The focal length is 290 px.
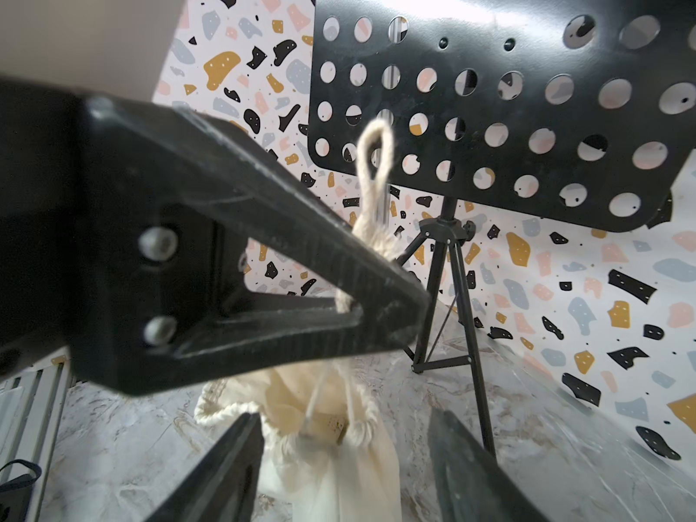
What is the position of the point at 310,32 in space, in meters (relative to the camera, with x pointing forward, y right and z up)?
(0.568, -0.073, 0.415)

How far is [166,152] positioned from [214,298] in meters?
0.044

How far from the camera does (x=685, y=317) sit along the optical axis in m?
0.372

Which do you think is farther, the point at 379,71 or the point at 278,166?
the point at 379,71

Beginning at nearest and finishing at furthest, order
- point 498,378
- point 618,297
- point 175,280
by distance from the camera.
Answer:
1. point 175,280
2. point 618,297
3. point 498,378

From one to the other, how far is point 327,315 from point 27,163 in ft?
0.212

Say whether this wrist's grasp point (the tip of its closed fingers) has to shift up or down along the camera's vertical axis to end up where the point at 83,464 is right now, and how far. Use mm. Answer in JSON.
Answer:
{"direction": "down", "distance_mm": 211}

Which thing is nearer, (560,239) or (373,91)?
(373,91)

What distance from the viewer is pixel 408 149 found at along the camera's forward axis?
355 mm

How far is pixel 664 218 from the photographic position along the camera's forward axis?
0.366m

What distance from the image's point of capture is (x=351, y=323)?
74 mm

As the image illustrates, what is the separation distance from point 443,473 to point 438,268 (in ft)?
1.216

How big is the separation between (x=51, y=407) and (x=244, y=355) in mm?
634

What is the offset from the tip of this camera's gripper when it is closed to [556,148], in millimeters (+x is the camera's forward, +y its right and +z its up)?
(195, 206, 154)

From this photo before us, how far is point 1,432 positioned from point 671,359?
3.154 feet

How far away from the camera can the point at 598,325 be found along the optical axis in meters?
0.454

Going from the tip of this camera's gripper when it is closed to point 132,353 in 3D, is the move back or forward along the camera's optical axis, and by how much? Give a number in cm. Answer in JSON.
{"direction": "back", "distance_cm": 2.5}

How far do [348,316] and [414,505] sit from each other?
0.400 m

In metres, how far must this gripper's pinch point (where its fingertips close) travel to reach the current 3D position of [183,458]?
0.441

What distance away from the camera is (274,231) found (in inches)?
2.49

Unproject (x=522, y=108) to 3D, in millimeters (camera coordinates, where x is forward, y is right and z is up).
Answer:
(293, 175, 142)

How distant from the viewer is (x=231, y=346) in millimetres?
74

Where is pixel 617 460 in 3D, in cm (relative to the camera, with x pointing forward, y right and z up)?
(40.3, 37.1, -25.7)

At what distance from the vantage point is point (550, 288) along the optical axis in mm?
500

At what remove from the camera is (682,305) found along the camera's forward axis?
371 millimetres

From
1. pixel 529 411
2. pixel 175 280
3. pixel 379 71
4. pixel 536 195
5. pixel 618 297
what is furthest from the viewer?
pixel 529 411

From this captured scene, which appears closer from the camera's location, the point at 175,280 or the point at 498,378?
the point at 175,280
